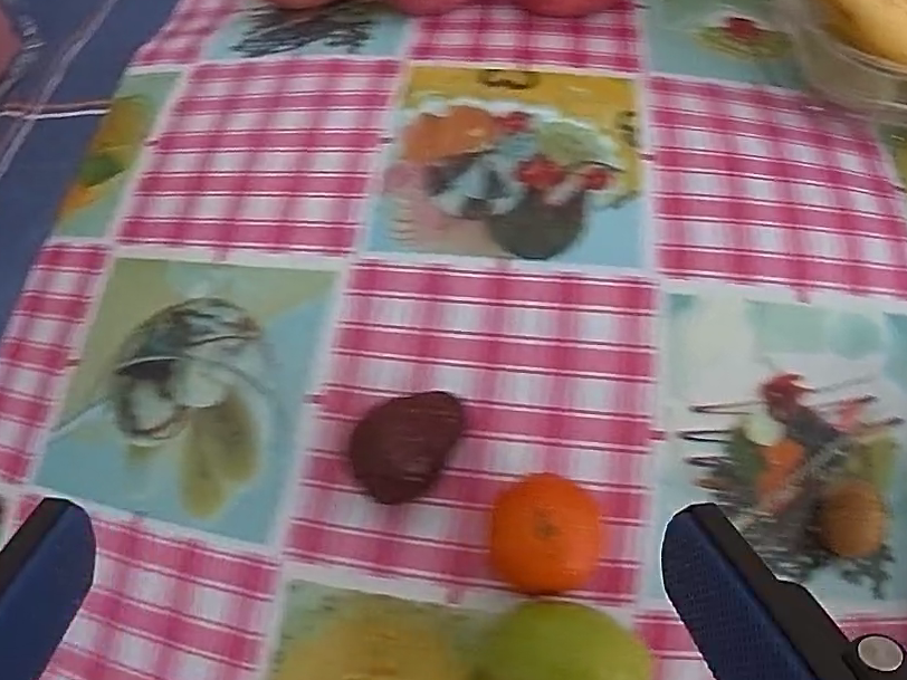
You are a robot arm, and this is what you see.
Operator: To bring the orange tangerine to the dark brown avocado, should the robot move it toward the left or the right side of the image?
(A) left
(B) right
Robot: (A)
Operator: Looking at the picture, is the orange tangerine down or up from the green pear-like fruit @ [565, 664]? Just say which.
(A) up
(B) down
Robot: (A)
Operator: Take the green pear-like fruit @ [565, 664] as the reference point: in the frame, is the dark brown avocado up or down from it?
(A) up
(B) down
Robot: (A)
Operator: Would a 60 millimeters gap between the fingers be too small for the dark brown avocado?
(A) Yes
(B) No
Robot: (B)
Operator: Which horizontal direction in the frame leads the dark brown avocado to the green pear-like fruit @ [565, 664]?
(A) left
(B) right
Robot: (B)
